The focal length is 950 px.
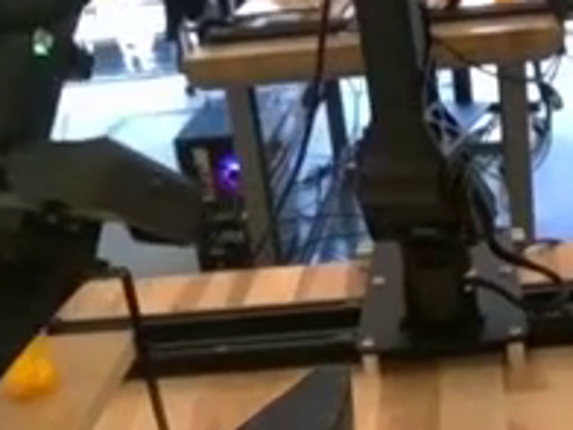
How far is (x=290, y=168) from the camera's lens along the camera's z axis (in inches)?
103.03

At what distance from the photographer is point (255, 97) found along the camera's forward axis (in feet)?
6.747

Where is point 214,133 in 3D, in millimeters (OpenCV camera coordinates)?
(-195, -231, 2750)

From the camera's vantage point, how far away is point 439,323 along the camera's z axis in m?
0.708

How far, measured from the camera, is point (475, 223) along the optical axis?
0.690 meters

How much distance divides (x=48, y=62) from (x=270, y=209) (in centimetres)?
183.2

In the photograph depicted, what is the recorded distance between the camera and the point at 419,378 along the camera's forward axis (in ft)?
2.235

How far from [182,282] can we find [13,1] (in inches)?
23.47

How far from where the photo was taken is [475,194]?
681 millimetres

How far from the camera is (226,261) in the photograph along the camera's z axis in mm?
2716

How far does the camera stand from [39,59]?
1.091 feet

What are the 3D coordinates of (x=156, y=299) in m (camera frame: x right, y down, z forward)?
(-0.115, 0.077, 0.875)

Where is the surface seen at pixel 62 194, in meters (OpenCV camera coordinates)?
(-0.062, -0.006, 0.277)

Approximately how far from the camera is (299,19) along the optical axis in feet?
6.977
